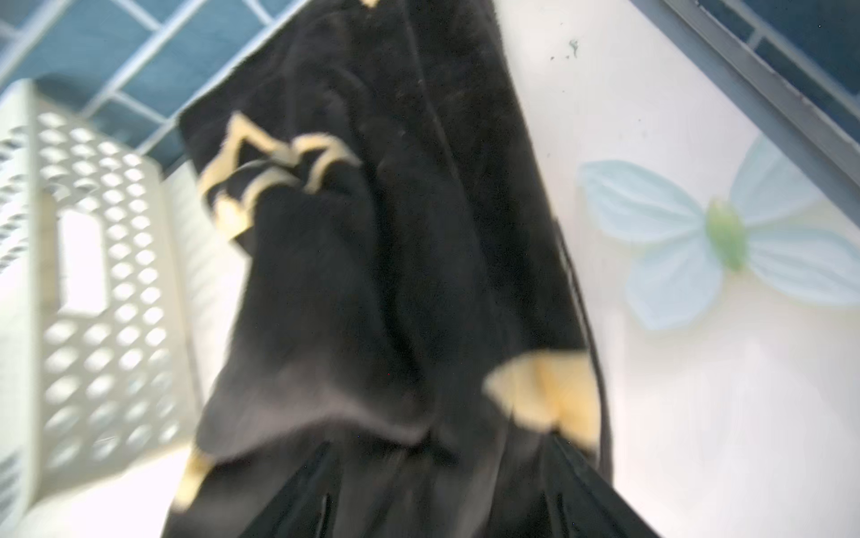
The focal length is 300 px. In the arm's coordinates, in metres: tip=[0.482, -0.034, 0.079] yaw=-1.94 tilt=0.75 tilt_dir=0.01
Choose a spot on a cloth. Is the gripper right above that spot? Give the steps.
Cloth: pixel (359, 146)
Where the gripper would land: (475, 409)
Error right in the picture: about -0.057 m
Error up in the picture: about 0.133 m
Picture right, in the arm's axes = (cos(yaw), sin(yaw)) = (cos(-1.94), sin(-1.94)) = (-0.361, -0.933)
Picture up, in the arm's axes = (-sin(yaw), cos(yaw)) = (0.933, -0.361)
Move = error right * picture right + error up * picture up = -0.057 * (-0.361, -0.933) + 0.133 * (0.933, -0.361) = (0.145, 0.005) m
Goal = tip + move = (0.482, -0.034) + (0.145, 0.005) = (0.627, -0.029) m
Distance to move = sqrt(0.145^2 + 0.005^2) = 0.145 m
Lined up (within 0.02 m)? 0.145 >= 0.02, so no
